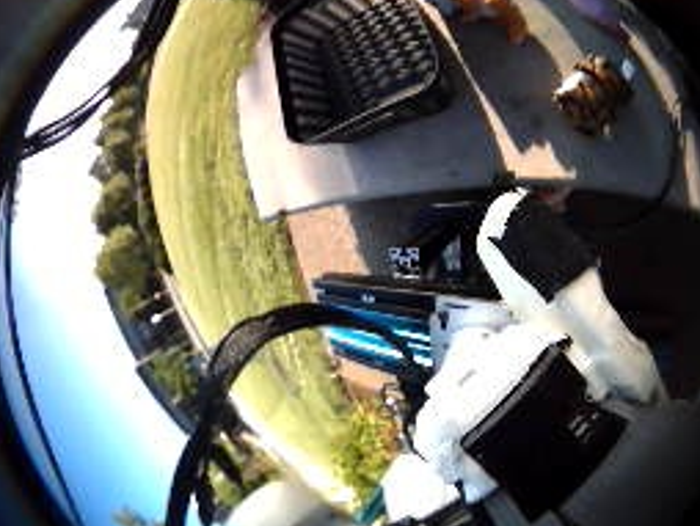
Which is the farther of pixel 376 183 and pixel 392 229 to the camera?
pixel 392 229

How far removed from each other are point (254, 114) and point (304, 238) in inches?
38.05

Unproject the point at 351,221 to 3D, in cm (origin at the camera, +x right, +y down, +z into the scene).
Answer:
(0.6, -24.0, 120.5)

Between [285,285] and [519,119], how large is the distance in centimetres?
189.8

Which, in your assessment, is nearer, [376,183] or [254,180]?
[376,183]

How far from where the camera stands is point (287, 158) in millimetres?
586

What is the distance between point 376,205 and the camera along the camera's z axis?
1069 mm

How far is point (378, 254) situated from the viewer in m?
1.166

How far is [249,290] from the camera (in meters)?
2.491

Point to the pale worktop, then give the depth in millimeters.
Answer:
[486, 139], 290 millimeters

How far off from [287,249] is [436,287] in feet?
5.097

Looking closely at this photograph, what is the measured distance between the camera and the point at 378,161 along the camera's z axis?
431mm

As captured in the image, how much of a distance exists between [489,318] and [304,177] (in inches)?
22.18

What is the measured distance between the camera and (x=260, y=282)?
7.179 feet

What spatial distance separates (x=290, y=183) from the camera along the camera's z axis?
2.023ft

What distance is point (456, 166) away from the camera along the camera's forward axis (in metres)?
0.342

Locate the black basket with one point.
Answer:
(354, 48)

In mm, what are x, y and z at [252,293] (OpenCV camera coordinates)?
(-1214, 353, 2461)

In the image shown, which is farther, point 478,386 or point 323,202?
point 323,202
